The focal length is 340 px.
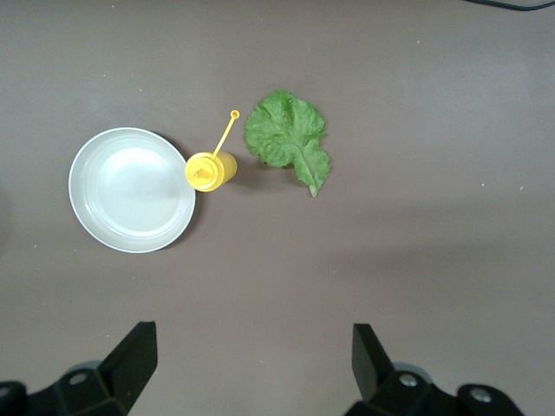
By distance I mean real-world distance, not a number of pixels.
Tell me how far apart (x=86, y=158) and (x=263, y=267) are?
1.088ft

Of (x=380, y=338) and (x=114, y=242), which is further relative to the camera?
(x=380, y=338)

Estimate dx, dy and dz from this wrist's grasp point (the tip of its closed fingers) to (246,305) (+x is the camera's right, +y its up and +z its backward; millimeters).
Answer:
(-47, -108, -421)

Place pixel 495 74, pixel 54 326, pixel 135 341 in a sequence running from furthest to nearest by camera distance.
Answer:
pixel 54 326
pixel 495 74
pixel 135 341

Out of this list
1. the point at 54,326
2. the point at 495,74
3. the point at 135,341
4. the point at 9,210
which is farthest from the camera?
the point at 54,326

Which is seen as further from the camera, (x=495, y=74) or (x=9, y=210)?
(x=9, y=210)

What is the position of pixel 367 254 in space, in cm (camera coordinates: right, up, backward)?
(14.8, -7.6, -56.8)

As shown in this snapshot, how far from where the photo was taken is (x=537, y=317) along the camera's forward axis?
589 millimetres

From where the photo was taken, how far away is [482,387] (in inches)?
3.84

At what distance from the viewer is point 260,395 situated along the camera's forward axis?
0.618 metres

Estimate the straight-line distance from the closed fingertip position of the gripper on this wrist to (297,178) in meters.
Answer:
0.401

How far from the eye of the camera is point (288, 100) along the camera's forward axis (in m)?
0.510

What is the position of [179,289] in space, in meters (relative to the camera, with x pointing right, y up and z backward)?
(-0.174, -0.140, -0.580)

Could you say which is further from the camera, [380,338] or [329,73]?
[380,338]

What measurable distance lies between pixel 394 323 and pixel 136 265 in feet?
1.510

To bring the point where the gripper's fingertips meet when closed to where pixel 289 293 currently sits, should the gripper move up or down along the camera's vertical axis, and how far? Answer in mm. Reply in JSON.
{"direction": "down", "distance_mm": 86}

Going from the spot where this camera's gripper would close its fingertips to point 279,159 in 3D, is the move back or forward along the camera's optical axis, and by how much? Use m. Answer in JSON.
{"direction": "forward", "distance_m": 0.356}

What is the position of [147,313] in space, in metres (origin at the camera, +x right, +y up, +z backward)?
(-0.232, -0.183, -0.588)

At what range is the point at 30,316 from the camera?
59.0cm

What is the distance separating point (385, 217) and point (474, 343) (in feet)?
0.953

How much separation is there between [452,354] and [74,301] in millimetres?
682

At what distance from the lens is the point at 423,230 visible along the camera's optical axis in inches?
22.06

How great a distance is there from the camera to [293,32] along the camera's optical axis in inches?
19.91

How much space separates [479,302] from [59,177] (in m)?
0.744

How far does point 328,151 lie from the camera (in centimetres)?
53.8

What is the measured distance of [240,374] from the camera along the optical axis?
61.1 centimetres

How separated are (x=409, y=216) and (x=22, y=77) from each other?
0.654 metres
